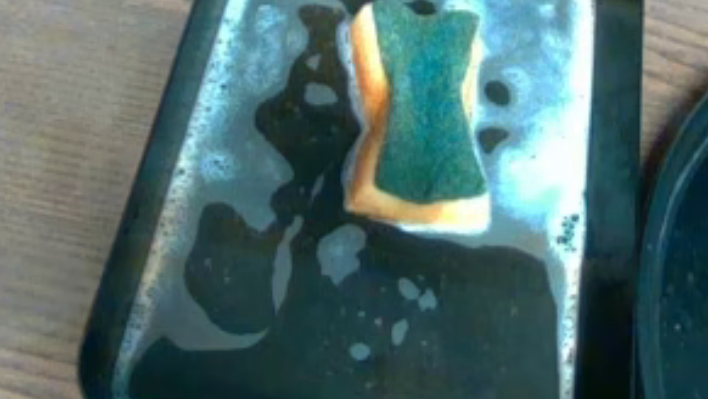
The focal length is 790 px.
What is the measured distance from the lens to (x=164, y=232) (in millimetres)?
303

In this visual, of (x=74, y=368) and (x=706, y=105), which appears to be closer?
(x=74, y=368)

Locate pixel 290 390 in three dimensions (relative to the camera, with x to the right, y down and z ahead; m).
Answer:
(-0.023, 0.070, 0.289)

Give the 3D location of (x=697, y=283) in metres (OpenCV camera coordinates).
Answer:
(0.146, 0.036, 0.335)

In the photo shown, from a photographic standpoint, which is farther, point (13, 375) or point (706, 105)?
point (706, 105)

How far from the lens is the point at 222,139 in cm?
32.1

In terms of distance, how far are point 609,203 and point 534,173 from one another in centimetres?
3.4

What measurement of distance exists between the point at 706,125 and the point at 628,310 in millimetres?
106

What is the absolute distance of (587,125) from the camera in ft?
1.169

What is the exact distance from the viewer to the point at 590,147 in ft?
1.154

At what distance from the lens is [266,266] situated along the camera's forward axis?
0.305 m

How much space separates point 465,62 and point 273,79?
0.081m

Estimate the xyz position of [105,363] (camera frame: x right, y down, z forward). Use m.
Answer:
(-0.088, 0.058, 0.282)

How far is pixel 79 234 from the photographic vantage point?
30.0cm

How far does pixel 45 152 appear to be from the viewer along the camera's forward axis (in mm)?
310

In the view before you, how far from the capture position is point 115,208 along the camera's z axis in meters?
0.307

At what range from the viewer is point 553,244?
331mm

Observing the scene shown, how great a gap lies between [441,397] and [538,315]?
2.12 inches

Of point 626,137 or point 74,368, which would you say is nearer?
point 74,368

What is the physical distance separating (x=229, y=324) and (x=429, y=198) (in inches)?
3.48

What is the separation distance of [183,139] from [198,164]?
0.012 m
